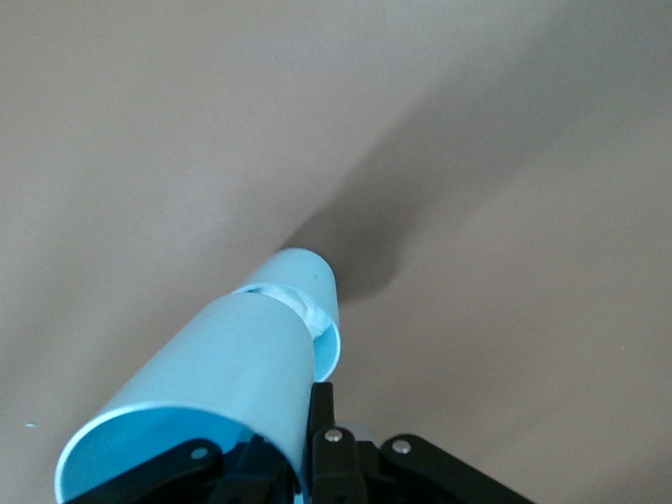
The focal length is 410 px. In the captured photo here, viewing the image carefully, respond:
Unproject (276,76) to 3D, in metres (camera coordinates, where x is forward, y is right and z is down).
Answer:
(0.262, -0.040, -0.115)

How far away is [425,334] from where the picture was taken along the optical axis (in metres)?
0.322

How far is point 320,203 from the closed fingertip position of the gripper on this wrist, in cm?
15.9

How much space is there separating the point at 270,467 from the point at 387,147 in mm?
217

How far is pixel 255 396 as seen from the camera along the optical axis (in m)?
0.118

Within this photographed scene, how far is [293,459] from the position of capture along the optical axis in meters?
0.111

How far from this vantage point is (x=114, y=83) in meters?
0.272

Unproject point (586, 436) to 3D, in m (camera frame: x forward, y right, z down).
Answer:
(0.345, 0.213, 0.157)

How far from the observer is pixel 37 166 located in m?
0.297

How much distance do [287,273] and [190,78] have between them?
14.6 cm

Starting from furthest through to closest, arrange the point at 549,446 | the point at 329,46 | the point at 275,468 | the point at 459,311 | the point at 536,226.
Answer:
the point at 549,446, the point at 459,311, the point at 536,226, the point at 329,46, the point at 275,468

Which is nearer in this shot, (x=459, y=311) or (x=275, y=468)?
(x=275, y=468)

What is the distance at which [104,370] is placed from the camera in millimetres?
366

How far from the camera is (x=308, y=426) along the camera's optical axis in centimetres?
13.0

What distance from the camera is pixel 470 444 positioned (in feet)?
1.177

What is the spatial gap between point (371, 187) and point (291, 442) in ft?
0.650

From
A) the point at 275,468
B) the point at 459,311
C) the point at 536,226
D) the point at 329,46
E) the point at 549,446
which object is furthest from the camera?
the point at 549,446

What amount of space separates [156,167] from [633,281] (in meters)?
0.353

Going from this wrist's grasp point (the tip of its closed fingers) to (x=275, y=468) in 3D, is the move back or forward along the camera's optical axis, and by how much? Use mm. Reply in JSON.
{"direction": "back", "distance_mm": 62}

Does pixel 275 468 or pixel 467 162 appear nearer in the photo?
pixel 275 468

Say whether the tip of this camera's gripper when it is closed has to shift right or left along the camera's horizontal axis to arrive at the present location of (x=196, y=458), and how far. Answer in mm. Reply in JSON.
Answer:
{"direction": "left", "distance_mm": 26}

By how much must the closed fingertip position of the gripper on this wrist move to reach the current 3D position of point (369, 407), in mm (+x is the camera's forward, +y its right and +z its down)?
(189, 37, 75)

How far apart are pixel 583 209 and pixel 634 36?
105 mm

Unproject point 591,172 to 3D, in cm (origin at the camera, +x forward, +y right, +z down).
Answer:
(26.6, 16.7, -5.3)

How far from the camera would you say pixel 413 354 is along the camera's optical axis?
1.081ft

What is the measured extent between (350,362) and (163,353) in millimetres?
221
